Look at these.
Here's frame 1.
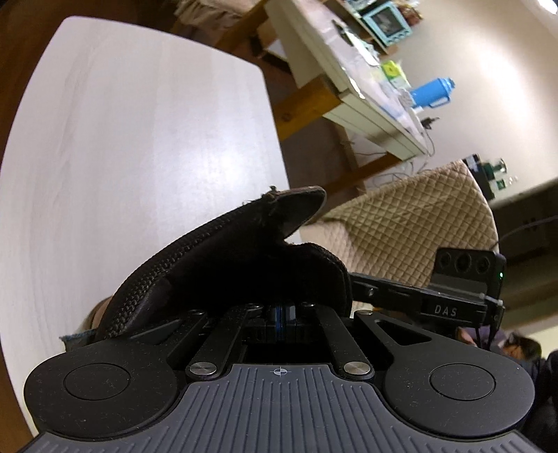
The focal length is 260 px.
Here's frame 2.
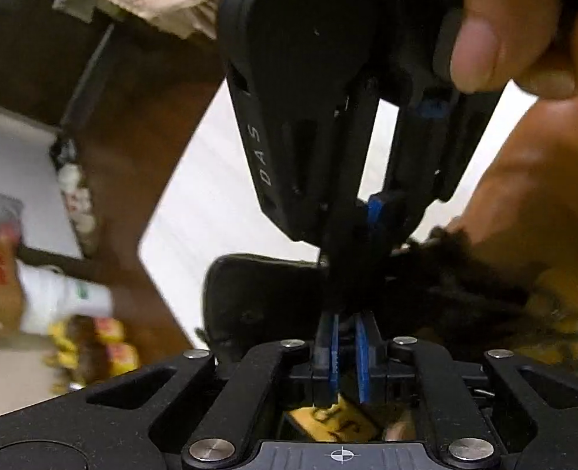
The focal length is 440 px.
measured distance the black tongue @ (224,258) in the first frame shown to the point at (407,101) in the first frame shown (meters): 1.42
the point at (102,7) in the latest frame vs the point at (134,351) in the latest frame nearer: point at (134,351) in the latest frame
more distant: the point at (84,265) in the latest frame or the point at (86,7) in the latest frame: point at (86,7) in the latest frame
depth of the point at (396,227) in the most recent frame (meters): 0.14
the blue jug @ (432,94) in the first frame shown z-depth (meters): 1.18
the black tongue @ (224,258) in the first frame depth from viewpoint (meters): 0.11
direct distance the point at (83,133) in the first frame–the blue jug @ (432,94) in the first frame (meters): 1.61
